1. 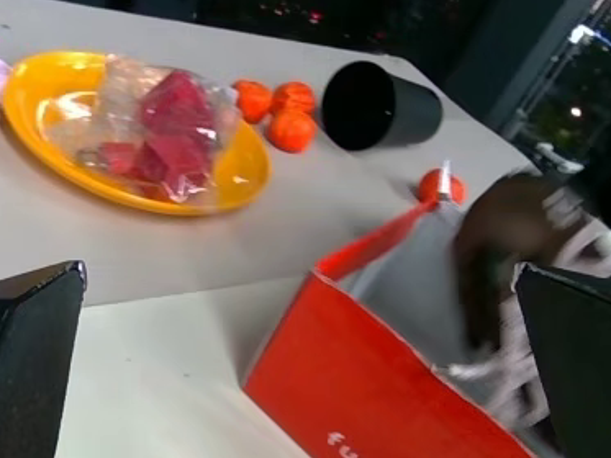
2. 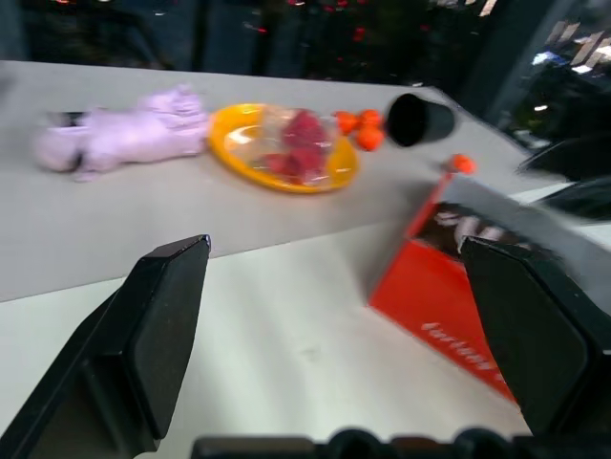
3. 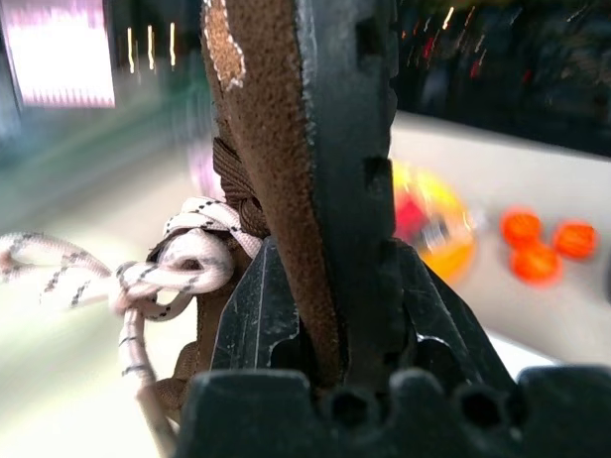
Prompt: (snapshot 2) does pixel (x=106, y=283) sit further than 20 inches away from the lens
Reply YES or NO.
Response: NO

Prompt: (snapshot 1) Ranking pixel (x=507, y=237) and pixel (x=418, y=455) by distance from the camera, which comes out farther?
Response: pixel (x=507, y=237)

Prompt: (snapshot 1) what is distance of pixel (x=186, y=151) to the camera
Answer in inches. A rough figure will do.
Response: 16 inches

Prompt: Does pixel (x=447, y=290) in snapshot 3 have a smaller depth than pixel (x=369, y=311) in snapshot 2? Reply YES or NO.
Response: YES

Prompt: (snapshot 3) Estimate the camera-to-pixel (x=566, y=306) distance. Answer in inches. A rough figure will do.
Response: 15 inches

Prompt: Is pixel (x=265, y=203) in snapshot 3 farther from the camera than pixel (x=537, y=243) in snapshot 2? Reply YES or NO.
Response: NO

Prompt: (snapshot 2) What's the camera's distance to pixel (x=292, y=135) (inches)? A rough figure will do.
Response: 18 inches

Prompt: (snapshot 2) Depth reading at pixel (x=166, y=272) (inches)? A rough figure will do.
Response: 3 inches

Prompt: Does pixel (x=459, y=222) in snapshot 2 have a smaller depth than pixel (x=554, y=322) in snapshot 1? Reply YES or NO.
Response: NO

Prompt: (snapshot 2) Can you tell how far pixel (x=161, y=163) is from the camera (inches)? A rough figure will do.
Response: 16 inches

